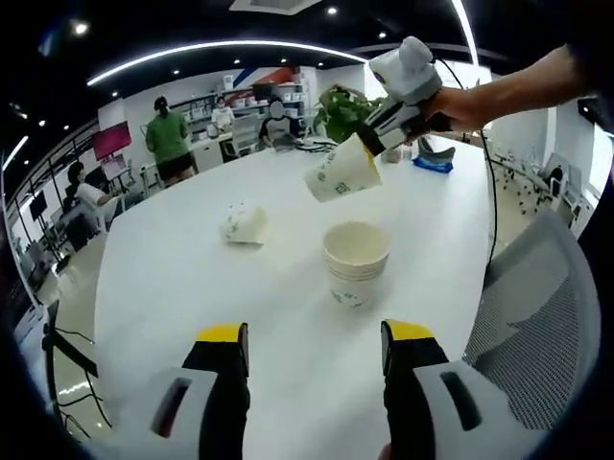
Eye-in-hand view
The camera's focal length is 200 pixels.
From the camera, how far is the held cup near [342, 172]? Roughly is fine. -> Along the camera's viewing axis, the held cup near [342, 172] is 24 cm out.
Please determine how far apart the held cup near [342, 172] and the white desk near [192, 279] are. Roughly is fine. -> The actual distance between the held cup near [342, 172] and the white desk near [192, 279] is close to 32 cm.
Of the white desk near [192, 279] and point [262, 366], which is a longer way from the camera? -> For the white desk near [192, 279] versus point [262, 366], the deeper object is the white desk near [192, 279].
Depth-wise, which is further back, point [176, 327] or the loose paper cup near [244, 225]? -> Between point [176, 327] and the loose paper cup near [244, 225], the object deeper in the scene is the loose paper cup near [244, 225].
Depth comparison between point [170, 224] and point [446, 339]: which is farther? -> Looking at point [170, 224] and point [446, 339], the one further back is point [170, 224].
Estimate the distance between the camera and point [181, 281]. Roughly is fine. -> Looking through the camera, point [181, 281] is about 33 cm away.
Depth comparison between point [140, 264] and point [247, 148]: which is farther? -> For point [140, 264] versus point [247, 148], the deeper object is point [247, 148].
how far point [170, 224] from point [140, 264]
Roughly is fine. -> The distance separating point [170, 224] and point [140, 264] is roughly 18 cm.
